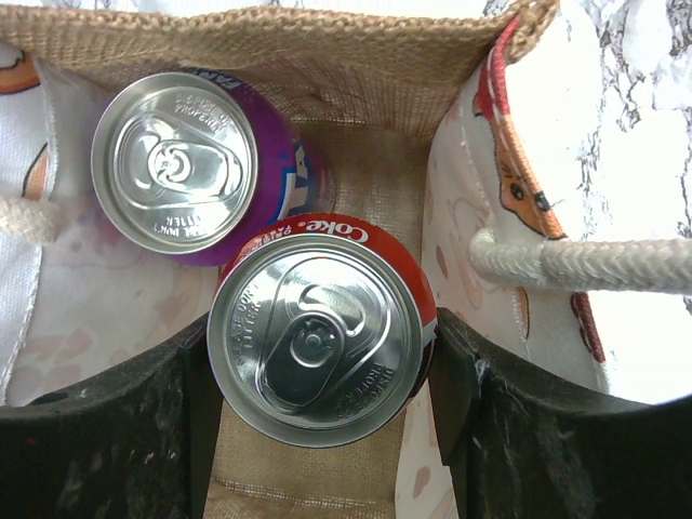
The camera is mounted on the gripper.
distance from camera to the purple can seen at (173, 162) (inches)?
The range from the camera to the purple can seen at (173, 162) is 4.9 in.
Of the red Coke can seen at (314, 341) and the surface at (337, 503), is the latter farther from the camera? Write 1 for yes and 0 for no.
1
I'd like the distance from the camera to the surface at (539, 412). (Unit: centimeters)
Measured from the camera, the surface at (539, 412) is 6.4 cm away.
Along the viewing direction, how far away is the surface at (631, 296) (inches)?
The z-distance from the camera to the surface at (631, 296) is 8.7 in.
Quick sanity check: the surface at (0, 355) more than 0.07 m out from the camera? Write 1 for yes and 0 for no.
1
